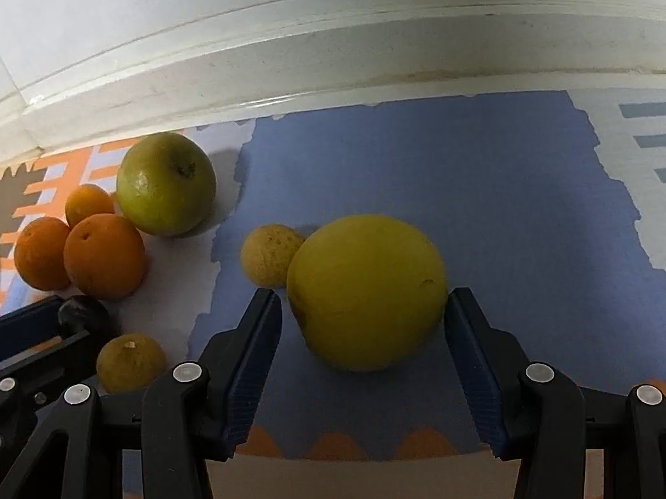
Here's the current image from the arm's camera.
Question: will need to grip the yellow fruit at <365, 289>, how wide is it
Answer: 4.5 cm.

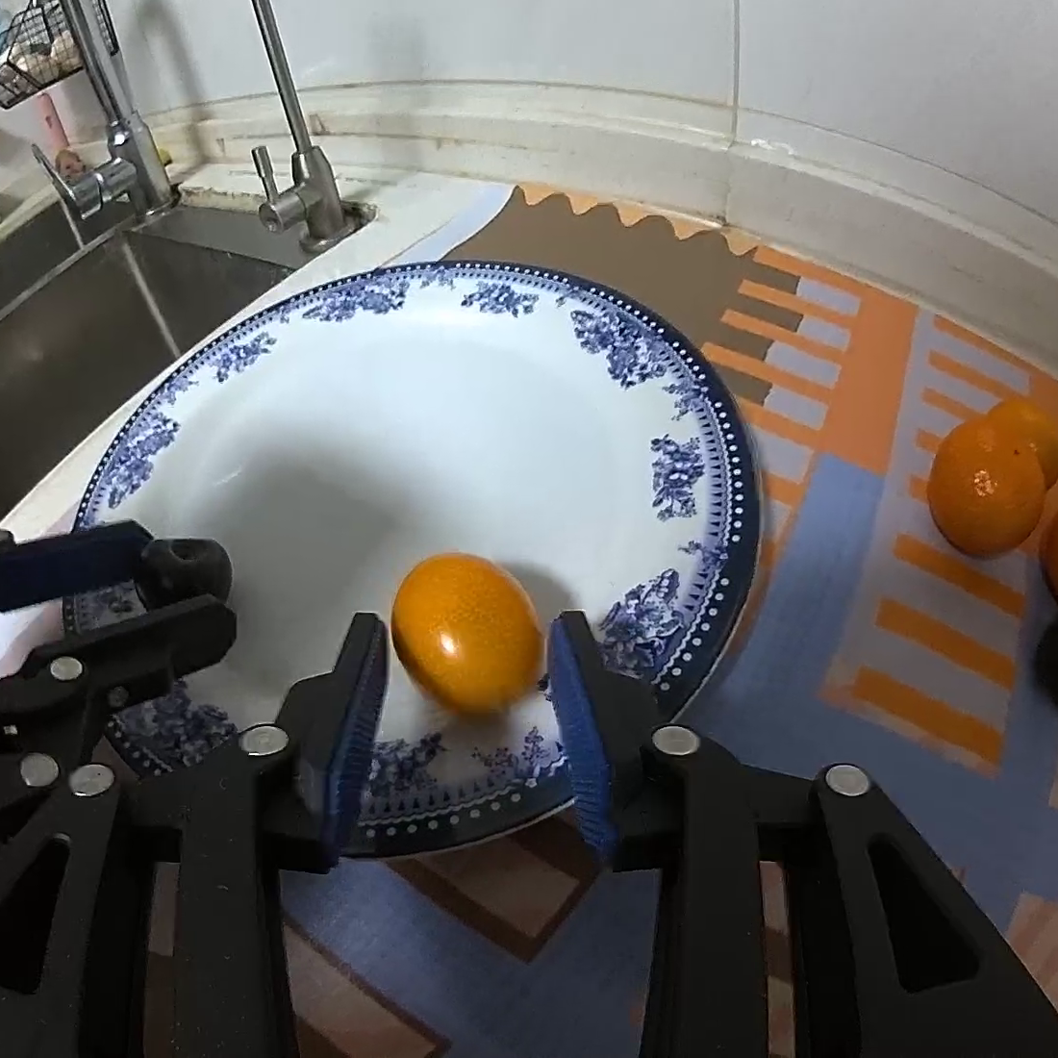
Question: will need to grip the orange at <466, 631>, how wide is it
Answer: 3.0 cm.

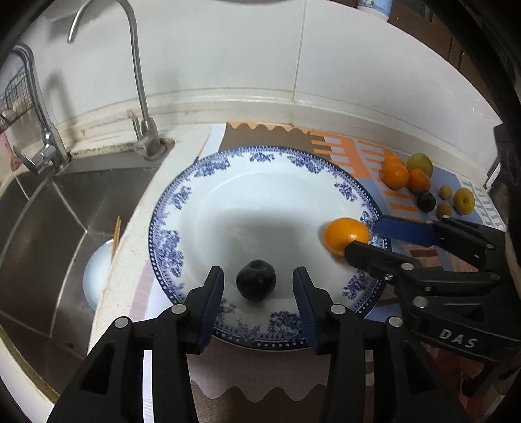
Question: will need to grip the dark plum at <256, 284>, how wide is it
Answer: 2.7 cm.

